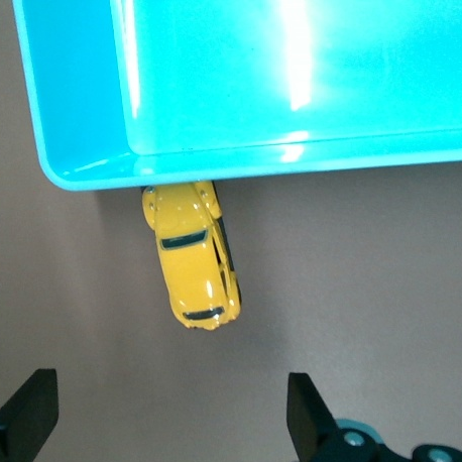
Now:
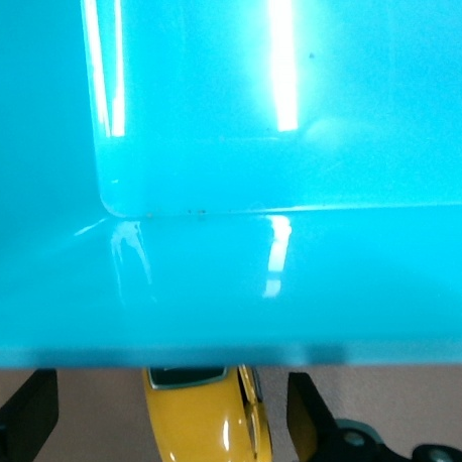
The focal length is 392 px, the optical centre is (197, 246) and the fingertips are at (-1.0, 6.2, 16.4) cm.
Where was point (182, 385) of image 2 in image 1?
[179, 247]
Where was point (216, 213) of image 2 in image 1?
[199, 150]
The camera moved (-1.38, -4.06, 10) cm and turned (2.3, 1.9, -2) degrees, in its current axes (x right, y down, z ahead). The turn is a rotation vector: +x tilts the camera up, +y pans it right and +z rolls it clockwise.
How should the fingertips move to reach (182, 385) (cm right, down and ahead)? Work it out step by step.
In image 1: (179, 247)
Lens distortion: small
Without the rotation = (179, 247) rotated by (-2.3, -1.9, 2) degrees = (166, 262)
Parallax in y = 262 - 385 = -123 px
Pixels from centre = 262 - 246 = 16 px
Depth = (focal length * move down - pixels from centre * move ahead) / parallax = (392 * (-4.06) - 16 * 10) / (-123) = (-1591.52 - 160) / (-123) = -1751.52 / (-123) = 14.2 cm
Right of the camera = (x - centre x) * depth / focal length = (182 - 197) * 14.2 / 392 = -0.5 cm
Down from the camera = (y - centre y) * depth / focal length = (385 - 246) * 14.2 / 392 = 5.0 cm
From the fingertips = (right, down, depth) - fingertips = (-0.5, 5.0, 14.2) - (-1.0, 6.2, 16.4) = (0.5, -1.2, -2.2) cm
Would closing now pinch that exact spot? maybe
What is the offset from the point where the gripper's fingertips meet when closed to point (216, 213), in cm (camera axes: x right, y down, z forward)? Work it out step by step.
In image 1: (199, 150)
Lens distortion: small
Without the rotation = (199, 150) rotated by (-2.3, -1.9, 2) degrees = (189, 166)
Parallax in y = 166 - 213 = -47 px
Pixels from centre = 166 - 246 = -80 px
Depth = (focal length * move down - pixels from centre * move ahead) / parallax = (392 * (-4.06) - (-80) * 10) / (-47) = (-1591.52 - (-800)) / (-47) = -791.52 / (-47) = 16.8 cm
Right of the camera = (x - centre x) * depth / focal length = (216 - 197) * 16.8 / 392 = 0.8 cm
Down from the camera = (y - centre y) * depth / focal length = (213 - 246) * 16.8 / 392 = -1.4 cm
From the fingertips = (right, down, depth) - fingertips = (0.8, -1.4, 16.8) - (-1.0, 6.2, 16.4) = (1.8, -7.6, 0.4) cm
Would closing now pinch that exact spot? no
